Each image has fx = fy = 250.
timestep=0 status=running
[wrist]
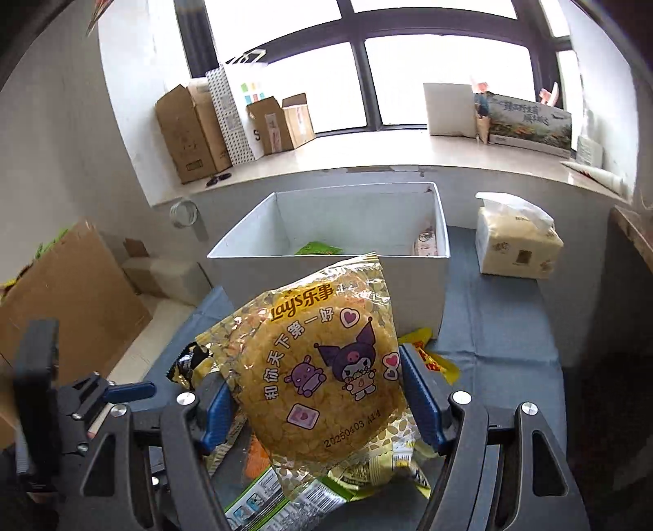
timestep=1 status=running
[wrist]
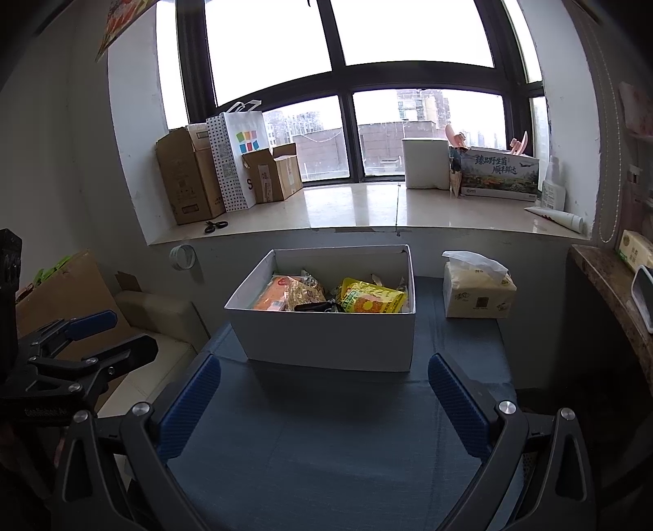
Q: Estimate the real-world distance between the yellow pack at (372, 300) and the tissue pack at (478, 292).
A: approximately 199 mm
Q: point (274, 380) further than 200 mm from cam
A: yes
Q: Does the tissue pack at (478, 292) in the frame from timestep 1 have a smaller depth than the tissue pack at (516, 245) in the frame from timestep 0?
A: no
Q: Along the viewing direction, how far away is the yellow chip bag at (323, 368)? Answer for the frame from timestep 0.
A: approximately 89 mm
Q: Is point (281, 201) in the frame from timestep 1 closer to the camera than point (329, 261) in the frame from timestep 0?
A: no
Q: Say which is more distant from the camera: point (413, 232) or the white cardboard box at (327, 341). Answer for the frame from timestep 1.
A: point (413, 232)
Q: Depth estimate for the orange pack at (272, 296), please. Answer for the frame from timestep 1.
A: approximately 447 mm
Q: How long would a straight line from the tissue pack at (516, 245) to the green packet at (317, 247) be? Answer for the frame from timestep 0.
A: approximately 351 mm
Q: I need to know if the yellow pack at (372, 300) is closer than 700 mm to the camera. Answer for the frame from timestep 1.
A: yes
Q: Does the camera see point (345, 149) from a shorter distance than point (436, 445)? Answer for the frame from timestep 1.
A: no
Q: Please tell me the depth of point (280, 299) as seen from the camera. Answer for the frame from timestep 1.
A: approximately 437 mm
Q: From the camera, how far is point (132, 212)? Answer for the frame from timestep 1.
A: approximately 754 mm
